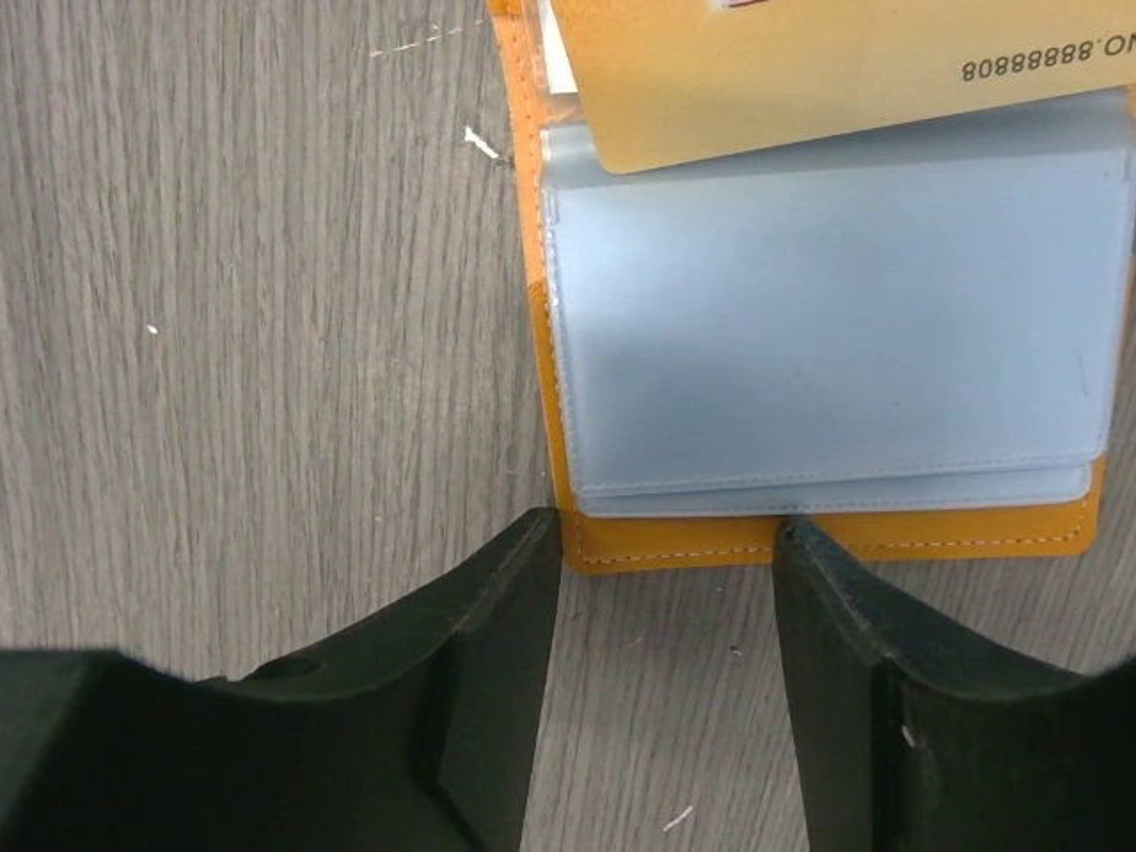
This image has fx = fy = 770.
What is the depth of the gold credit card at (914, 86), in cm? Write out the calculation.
Physical size ≈ 9.1 cm
Endpoints: (549, 86), (1135, 86)
Size in pixels = 1135 − 549 = 586 px
Depth = focal length × physical size ÷ size in pixels = 770 × 9.1 ÷ 586 = 12.0 cm
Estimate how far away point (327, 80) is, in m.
0.128
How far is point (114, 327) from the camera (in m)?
0.142
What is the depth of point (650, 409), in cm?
13.0
